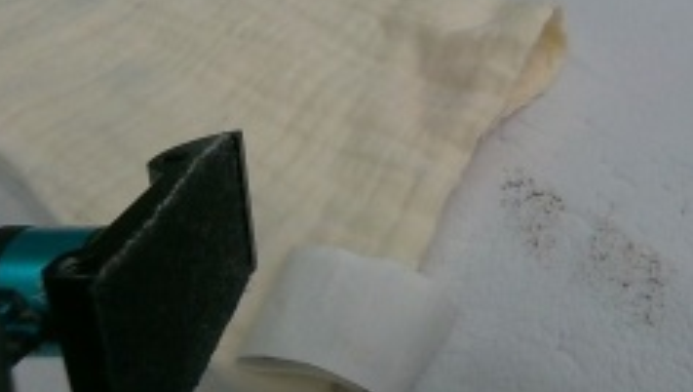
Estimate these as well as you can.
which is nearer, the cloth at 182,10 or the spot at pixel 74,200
the spot at pixel 74,200
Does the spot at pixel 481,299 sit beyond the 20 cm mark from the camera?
no
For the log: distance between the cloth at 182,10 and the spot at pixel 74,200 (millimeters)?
roughly 83 mm
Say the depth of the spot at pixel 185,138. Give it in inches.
roughly 7.5 in
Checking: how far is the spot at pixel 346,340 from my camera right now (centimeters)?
roughly 13.7 cm
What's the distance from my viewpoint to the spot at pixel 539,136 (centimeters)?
roughly 18.1 cm
